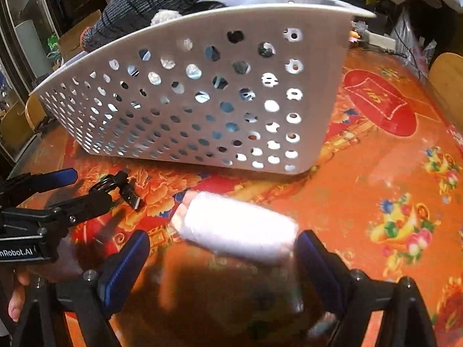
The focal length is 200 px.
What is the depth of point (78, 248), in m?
0.15
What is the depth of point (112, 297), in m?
0.06
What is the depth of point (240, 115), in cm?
10.7
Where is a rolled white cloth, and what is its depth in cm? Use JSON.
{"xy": [239, 232], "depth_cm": 11.0}
